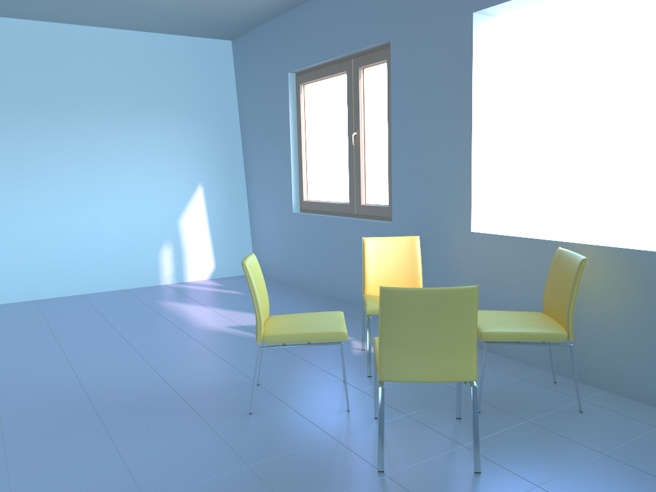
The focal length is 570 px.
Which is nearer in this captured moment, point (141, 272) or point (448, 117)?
point (448, 117)

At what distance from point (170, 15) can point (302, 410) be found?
3.92m

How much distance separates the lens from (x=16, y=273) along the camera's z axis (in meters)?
5.05

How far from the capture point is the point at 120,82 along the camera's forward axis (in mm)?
5489

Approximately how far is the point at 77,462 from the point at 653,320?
2511mm

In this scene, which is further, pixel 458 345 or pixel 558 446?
pixel 558 446

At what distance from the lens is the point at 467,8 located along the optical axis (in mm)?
3288

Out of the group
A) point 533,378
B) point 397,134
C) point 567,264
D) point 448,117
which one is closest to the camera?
point 567,264

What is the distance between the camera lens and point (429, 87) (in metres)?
3.62

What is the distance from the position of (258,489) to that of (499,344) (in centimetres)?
121

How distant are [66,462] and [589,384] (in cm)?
242

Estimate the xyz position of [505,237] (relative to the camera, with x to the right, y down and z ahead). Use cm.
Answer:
(100, -5, 321)

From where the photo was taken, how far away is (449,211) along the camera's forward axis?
3569 mm

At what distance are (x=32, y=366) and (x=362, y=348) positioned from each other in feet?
6.45

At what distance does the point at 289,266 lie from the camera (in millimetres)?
5461

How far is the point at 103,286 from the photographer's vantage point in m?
5.42

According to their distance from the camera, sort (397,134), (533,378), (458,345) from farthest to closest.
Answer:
1. (397,134)
2. (533,378)
3. (458,345)

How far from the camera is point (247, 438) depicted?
239 centimetres

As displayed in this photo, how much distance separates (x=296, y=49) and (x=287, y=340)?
321 cm

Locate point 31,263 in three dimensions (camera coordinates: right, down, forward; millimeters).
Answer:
(-2660, 158, 5100)

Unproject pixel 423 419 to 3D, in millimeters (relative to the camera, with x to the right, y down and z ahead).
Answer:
(425, 770, 2523)

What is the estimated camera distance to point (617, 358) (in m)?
2.71

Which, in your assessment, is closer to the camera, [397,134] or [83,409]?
[83,409]
